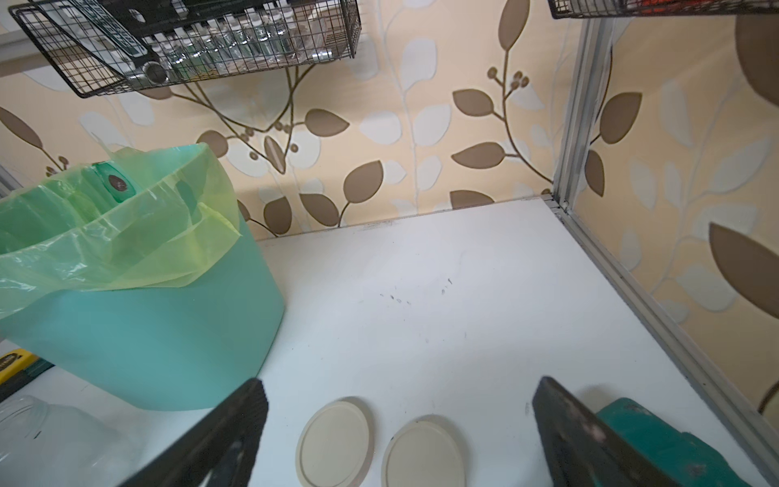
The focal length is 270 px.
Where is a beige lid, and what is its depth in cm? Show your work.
Pixel: (423, 459)
Endpoints: (385, 453), (460, 453)
Span in pixels = 460 - 385 = 75 px
Actual span: about 7.7 cm
Distance = focal length * actual span / span in pixels = 270 * 7.7 / 75 = 27.7 cm
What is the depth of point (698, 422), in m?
0.267
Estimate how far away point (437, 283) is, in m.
0.461
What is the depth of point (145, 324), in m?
0.254
